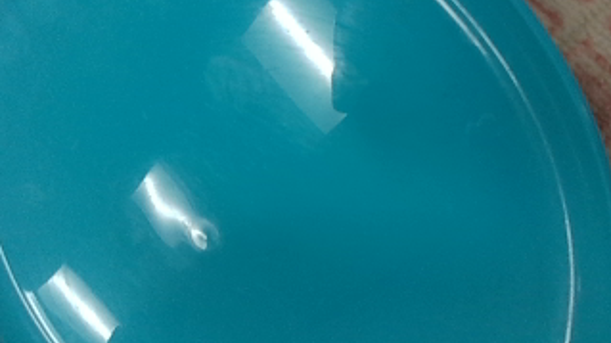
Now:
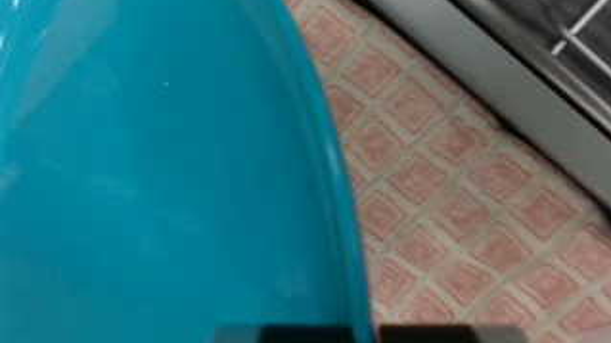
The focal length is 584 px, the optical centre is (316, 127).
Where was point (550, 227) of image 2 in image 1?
out of view
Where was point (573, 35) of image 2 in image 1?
out of view
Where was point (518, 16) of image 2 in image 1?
out of view
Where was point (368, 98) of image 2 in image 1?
out of view
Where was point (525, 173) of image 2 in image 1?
out of view
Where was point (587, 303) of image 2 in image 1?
out of view
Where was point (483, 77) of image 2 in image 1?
out of view
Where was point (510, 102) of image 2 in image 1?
out of view
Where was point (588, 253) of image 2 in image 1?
out of view
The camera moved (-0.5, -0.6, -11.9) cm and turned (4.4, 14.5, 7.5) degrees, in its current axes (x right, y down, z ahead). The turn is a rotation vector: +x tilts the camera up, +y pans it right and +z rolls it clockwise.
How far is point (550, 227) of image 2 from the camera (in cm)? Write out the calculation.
In image 1: out of view, so can't triangulate
Depth by eye ≈ 22.4 cm
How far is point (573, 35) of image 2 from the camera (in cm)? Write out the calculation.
In image 1: out of view, so can't triangulate
Depth by eye ≈ 25.4 cm
